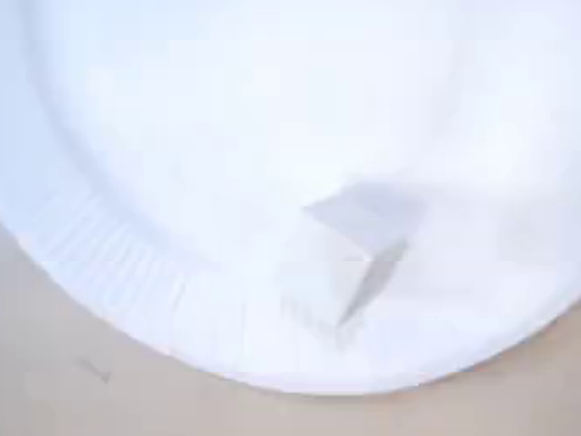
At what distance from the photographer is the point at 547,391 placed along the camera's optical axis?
20.1 centimetres

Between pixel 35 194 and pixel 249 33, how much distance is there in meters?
0.07

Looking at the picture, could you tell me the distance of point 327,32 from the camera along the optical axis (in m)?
0.19

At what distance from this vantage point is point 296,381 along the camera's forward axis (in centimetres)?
21.8

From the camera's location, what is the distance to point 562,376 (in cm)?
19.8

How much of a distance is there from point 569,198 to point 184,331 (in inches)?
3.77

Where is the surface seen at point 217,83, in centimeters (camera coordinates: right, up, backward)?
(-1.6, 2.8, -20.1)

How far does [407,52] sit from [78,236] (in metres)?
0.09

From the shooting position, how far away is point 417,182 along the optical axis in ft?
0.63

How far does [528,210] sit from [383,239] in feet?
0.10

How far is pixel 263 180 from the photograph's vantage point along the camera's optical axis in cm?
20.5

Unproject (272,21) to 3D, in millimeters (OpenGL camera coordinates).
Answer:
(-4, 40, -192)

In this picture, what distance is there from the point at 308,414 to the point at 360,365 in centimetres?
2.6

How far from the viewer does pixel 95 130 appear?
0.21 metres

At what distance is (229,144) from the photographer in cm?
20.4

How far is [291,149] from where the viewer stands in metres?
0.20

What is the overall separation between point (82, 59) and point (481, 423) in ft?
0.40

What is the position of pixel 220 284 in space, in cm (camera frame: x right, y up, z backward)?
(-1.6, -1.5, -21.7)
